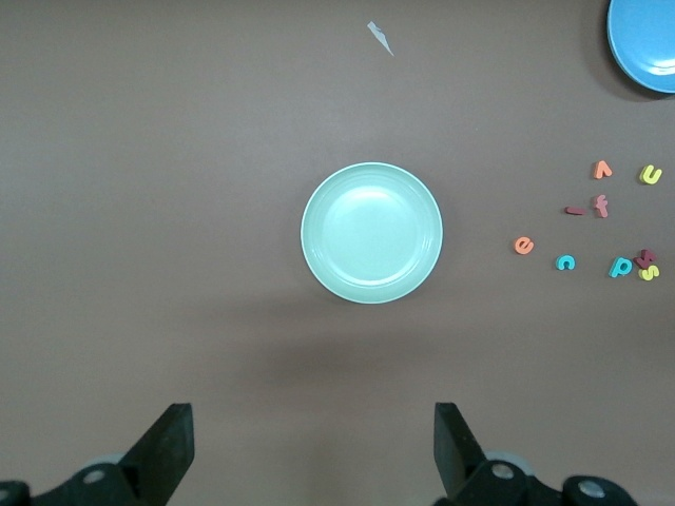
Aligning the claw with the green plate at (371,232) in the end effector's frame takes 0.054 meters right and 0.061 meters up.
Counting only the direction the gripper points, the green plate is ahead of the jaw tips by 0.433 meters.
